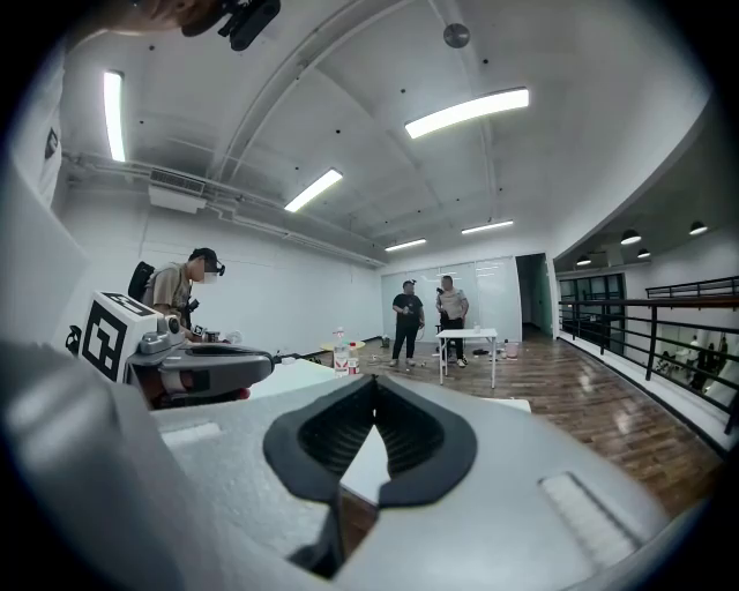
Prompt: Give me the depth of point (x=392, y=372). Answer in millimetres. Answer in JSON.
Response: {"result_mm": 2794}

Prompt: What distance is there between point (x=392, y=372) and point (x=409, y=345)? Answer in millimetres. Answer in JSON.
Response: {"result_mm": 636}

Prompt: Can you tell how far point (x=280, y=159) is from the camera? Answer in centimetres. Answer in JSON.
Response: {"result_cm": 220.3}

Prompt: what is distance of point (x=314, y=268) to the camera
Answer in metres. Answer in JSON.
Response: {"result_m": 4.199}

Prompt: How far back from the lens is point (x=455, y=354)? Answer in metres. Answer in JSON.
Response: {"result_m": 3.405}

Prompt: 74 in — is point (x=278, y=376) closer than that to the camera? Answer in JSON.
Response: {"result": true}

